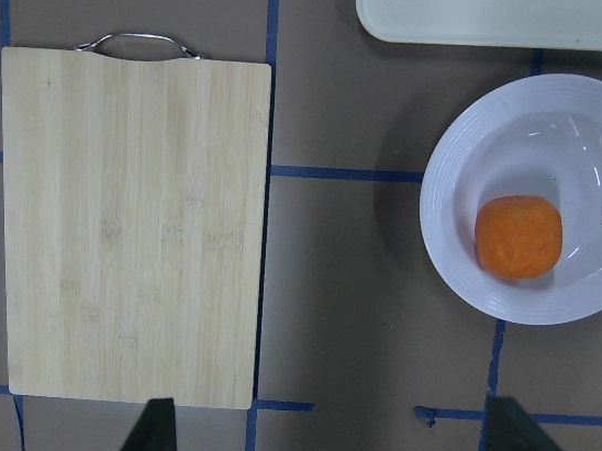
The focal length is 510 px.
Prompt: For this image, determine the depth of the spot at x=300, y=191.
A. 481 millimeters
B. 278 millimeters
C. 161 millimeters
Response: A

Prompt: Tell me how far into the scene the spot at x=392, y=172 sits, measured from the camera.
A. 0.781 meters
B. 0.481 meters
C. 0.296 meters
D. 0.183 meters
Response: B

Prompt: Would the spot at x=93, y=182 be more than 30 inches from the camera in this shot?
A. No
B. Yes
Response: A

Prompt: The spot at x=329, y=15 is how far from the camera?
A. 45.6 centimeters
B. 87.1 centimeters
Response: A

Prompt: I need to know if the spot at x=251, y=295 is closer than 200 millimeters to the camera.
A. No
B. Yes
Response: A

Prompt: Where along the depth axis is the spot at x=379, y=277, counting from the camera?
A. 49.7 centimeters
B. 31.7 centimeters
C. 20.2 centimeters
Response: A

